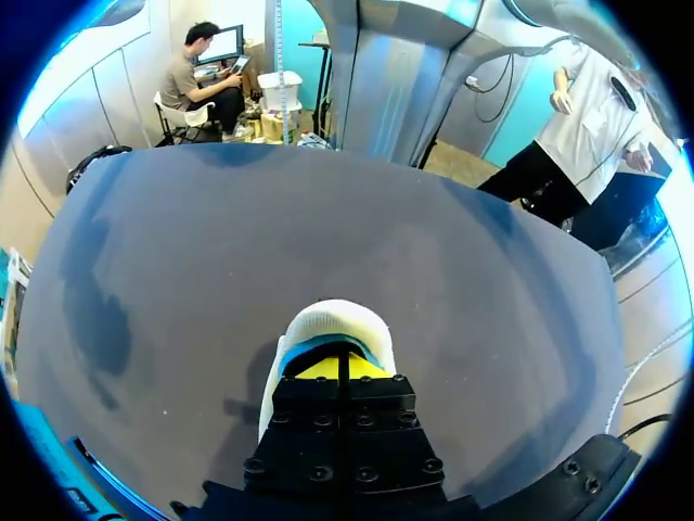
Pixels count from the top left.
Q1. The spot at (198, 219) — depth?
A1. 246 millimeters.

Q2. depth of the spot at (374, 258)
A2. 248 millimeters.

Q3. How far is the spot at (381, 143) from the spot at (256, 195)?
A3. 450 millimeters.

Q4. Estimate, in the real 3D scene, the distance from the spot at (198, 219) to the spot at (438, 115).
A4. 681 millimeters.

